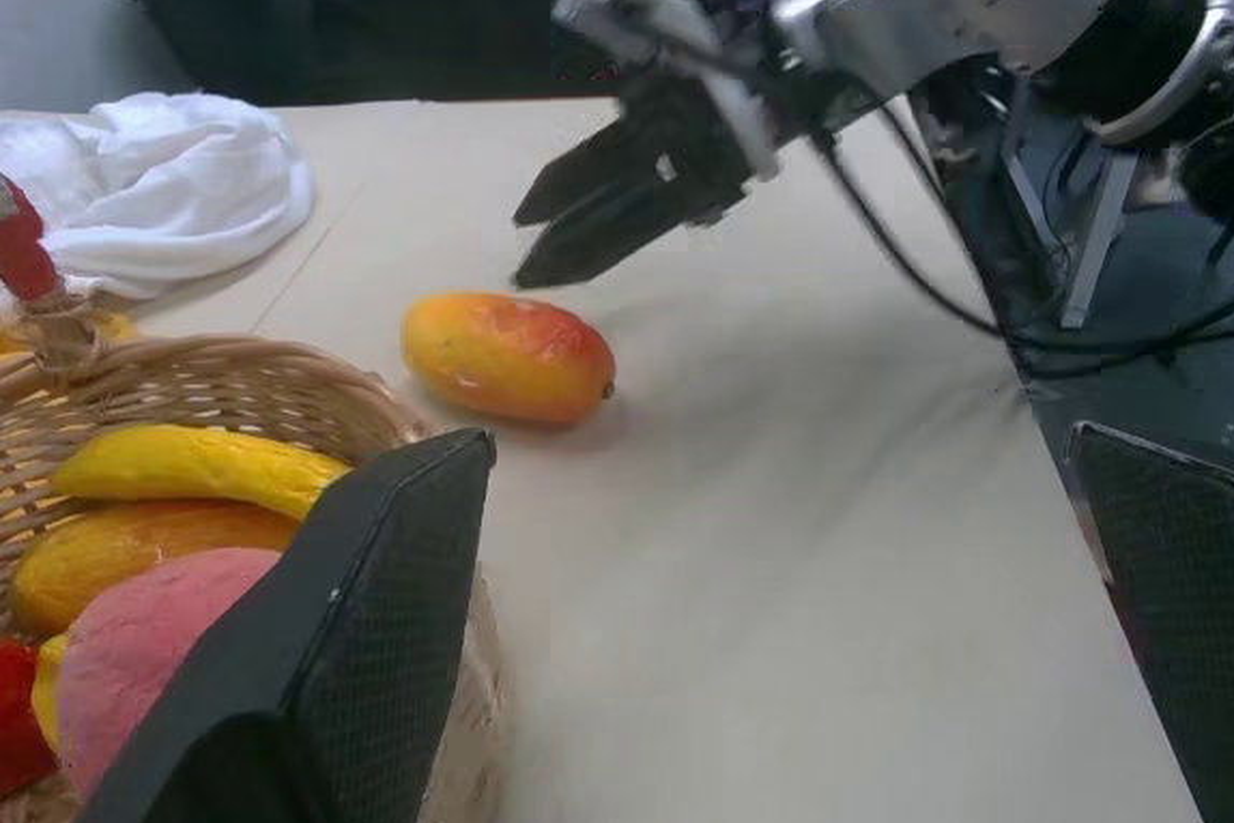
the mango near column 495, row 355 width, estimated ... 5.1 centimeters
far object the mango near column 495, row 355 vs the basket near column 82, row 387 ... The mango
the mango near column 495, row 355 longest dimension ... 9.8 centimeters
